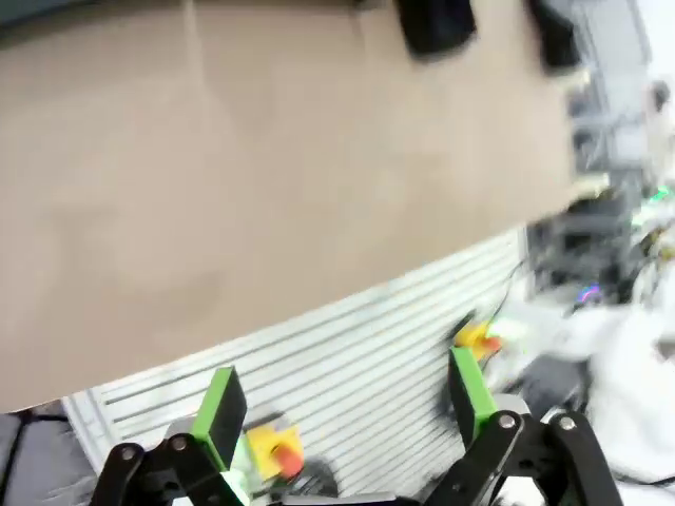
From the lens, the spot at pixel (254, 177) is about 393 millimetres away.
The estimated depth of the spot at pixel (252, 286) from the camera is 403 millimetres.
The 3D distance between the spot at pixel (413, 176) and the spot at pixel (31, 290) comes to 484 millimetres.
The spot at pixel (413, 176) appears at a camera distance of 521 millimetres.
